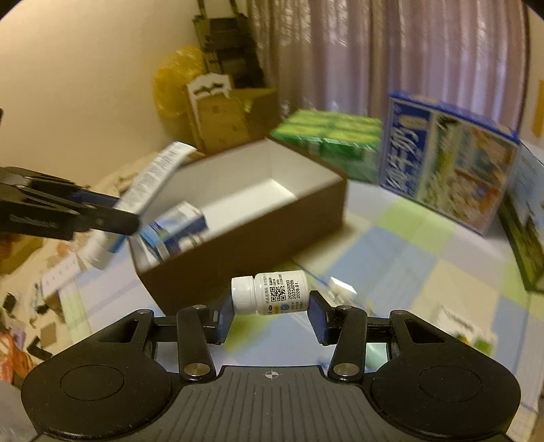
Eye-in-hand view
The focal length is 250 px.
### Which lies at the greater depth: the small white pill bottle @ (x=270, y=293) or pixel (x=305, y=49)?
Pixel (x=305, y=49)

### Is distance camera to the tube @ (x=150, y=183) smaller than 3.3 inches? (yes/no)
No

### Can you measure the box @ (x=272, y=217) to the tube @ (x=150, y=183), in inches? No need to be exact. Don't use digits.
Seven inches

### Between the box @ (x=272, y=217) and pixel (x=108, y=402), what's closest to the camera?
Pixel (x=108, y=402)

